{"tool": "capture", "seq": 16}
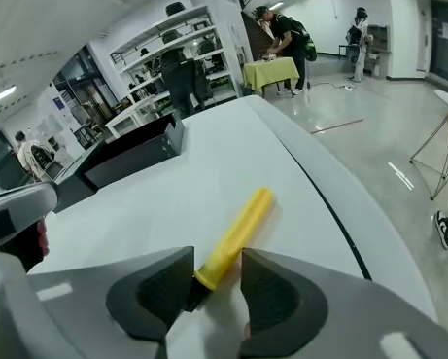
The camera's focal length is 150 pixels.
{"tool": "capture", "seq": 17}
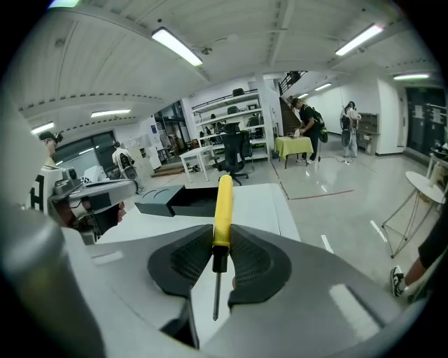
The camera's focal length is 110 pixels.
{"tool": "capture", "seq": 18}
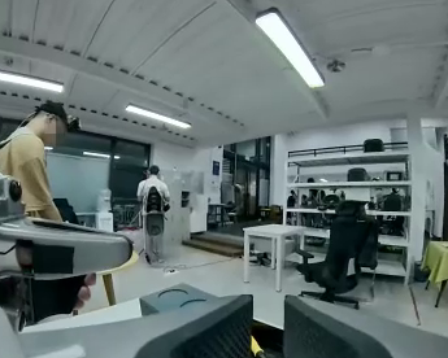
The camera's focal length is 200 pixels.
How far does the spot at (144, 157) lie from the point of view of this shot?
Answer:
About 17.7ft
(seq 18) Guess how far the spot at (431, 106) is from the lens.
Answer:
About 6.5ft
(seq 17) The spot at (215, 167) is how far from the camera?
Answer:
About 6.9ft
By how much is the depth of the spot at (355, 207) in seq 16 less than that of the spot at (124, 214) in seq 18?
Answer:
15.4ft
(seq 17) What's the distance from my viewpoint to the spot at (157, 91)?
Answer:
About 8.3ft
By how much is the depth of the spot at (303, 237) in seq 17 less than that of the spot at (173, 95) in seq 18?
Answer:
8.2ft
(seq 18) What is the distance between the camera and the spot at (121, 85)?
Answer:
About 9.0ft
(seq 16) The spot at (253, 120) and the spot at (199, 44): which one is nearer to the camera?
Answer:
The spot at (253, 120)
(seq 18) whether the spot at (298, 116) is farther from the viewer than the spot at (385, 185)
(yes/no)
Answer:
Yes
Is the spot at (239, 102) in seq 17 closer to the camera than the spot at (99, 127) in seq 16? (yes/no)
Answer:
Yes
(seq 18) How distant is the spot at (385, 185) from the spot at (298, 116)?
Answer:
About 7.5ft
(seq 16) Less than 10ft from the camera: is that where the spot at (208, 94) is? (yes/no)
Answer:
Yes
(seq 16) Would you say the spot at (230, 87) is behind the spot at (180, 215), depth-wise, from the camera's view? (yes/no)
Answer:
Yes
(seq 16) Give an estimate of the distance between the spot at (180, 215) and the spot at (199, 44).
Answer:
About 10.3ft
